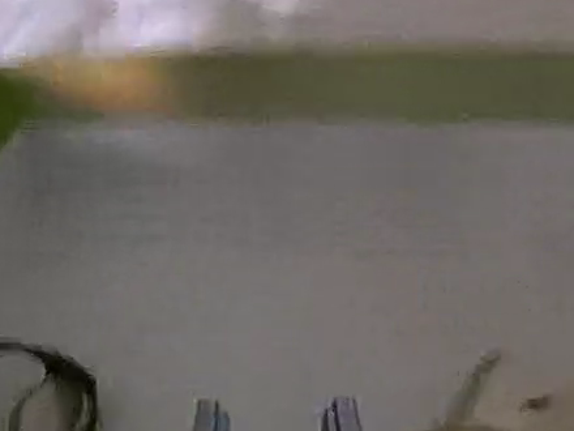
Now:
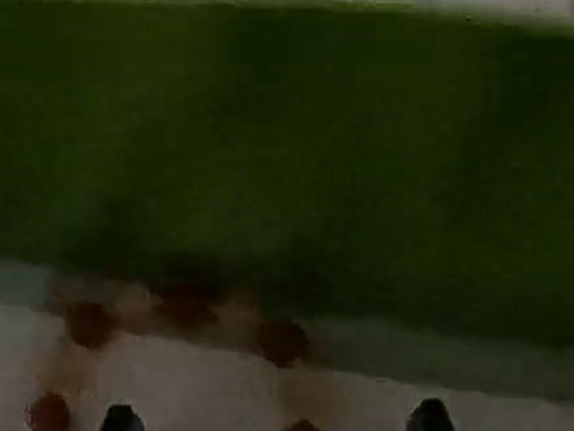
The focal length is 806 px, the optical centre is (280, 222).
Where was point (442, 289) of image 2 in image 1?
out of view
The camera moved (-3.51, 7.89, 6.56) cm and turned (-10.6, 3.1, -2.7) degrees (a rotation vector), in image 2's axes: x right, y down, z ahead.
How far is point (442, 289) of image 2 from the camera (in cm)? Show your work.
Match in image 1: out of view, so can't triangulate
Depth by eye: about 12.8 cm
